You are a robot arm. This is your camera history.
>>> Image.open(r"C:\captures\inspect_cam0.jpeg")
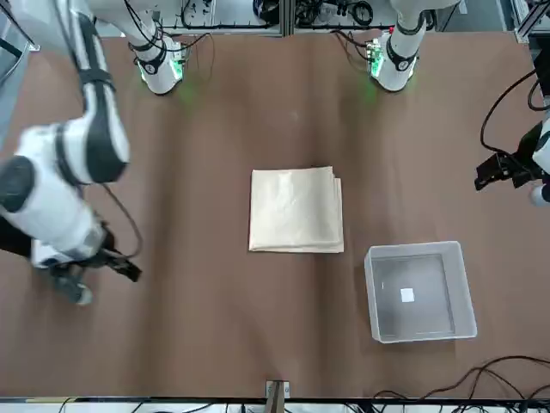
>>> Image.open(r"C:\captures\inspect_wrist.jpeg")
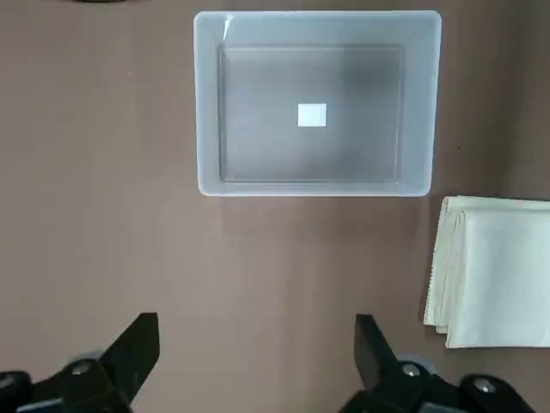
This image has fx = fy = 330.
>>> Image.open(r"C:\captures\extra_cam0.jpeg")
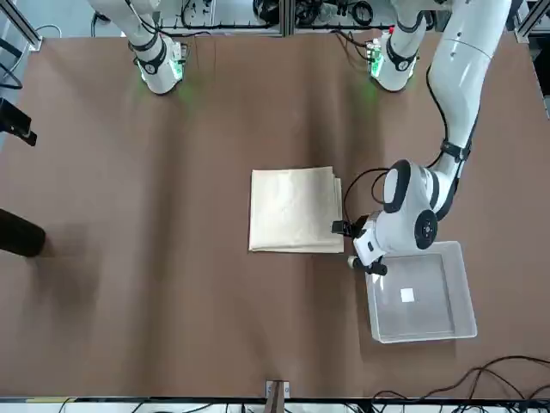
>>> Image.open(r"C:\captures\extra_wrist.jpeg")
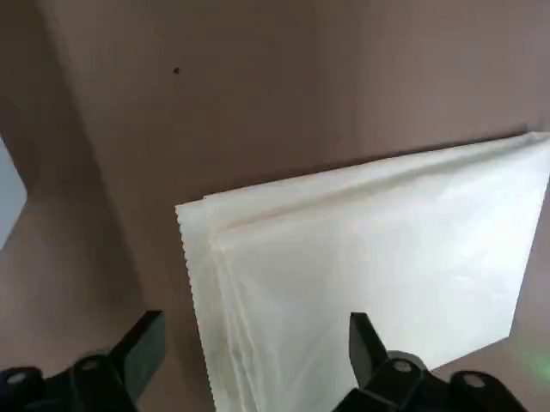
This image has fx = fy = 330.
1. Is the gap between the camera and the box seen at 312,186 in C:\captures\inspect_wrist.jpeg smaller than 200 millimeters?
no
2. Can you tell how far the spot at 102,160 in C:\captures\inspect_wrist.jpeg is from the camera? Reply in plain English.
It's about 561 millimeters away.
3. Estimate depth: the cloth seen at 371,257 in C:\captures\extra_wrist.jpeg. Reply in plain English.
Roughly 282 millimeters.
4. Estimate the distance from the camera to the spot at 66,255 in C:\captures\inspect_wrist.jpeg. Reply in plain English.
The spot at 66,255 in C:\captures\inspect_wrist.jpeg sits about 586 millimeters away.
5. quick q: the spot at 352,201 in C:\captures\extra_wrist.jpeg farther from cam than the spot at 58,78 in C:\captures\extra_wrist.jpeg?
yes
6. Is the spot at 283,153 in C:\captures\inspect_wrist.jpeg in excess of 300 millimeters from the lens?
yes
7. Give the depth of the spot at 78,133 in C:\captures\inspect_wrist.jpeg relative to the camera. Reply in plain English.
The spot at 78,133 in C:\captures\inspect_wrist.jpeg sits about 555 millimeters away.
